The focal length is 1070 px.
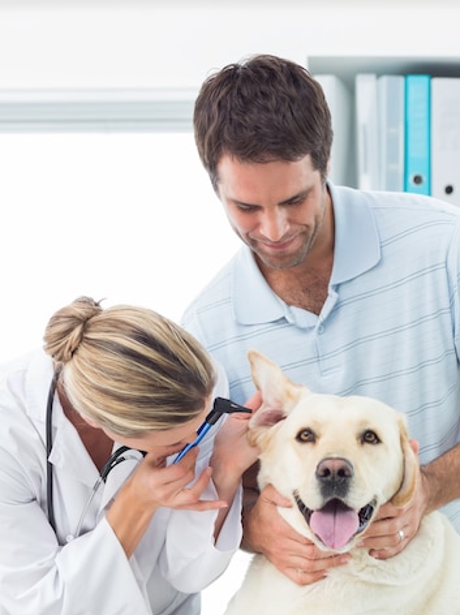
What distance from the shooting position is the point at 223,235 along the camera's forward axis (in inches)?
129

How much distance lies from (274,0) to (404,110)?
473 millimetres

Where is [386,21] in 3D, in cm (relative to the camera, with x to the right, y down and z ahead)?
(42, -76, 288)

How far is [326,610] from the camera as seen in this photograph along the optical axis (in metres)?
1.54

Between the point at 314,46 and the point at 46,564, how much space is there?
5.79 feet

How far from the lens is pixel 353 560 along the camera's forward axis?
1586 millimetres

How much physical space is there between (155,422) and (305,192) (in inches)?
18.7

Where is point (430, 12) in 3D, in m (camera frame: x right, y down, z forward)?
(0.53, -0.78, 2.87)

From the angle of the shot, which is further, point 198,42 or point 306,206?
point 198,42

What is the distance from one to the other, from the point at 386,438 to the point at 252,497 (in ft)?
1.08

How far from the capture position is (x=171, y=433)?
1.52 m

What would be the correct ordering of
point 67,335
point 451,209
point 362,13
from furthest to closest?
point 362,13 → point 451,209 → point 67,335

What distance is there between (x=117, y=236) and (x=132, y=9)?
694 mm

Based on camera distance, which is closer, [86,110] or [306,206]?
[306,206]

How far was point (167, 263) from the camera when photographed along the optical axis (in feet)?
10.9

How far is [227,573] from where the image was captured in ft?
10.0

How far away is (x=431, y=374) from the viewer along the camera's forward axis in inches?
71.6

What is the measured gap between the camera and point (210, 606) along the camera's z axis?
9.91 feet

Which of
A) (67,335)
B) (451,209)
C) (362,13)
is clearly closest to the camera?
(67,335)

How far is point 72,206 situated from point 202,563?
188 cm

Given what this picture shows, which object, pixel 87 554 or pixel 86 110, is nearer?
pixel 87 554

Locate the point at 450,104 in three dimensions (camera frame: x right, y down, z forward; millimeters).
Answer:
(577, -530, 2822)

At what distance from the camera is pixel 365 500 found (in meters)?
1.53
